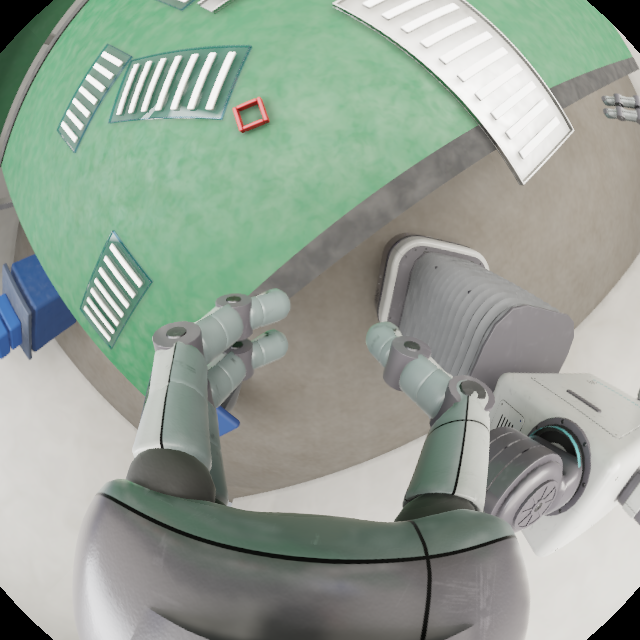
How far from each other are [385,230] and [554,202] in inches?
44.88

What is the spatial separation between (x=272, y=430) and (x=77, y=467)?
6.639 feet

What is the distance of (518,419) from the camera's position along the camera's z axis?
270mm

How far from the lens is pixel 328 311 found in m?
1.319

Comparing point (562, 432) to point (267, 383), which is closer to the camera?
point (562, 432)

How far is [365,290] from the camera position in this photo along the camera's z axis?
1255 millimetres

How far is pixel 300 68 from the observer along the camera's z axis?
293 mm

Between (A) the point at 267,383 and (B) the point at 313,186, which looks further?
(A) the point at 267,383

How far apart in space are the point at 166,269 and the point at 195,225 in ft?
0.424

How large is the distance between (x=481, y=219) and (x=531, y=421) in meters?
1.161

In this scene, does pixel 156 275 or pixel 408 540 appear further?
pixel 156 275

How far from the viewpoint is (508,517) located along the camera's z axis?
13.0 centimetres

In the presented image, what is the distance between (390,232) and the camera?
3.662 ft

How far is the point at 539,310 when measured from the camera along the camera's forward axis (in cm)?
37.8

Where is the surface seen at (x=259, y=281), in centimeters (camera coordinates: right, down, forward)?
(-12.1, -7.7, 48.8)

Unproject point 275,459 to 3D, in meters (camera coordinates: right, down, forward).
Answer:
(-0.398, 1.247, 1.983)

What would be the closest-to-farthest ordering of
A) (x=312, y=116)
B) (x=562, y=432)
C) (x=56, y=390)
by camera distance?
(x=562, y=432) → (x=312, y=116) → (x=56, y=390)

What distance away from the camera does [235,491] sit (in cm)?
243.6

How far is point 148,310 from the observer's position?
0.534 m

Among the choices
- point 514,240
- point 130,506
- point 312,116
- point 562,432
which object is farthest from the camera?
point 514,240

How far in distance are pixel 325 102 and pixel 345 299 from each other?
3.292 ft

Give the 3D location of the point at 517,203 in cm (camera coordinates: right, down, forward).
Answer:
(107.3, -63.3, 96.2)

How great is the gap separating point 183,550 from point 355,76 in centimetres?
55.1
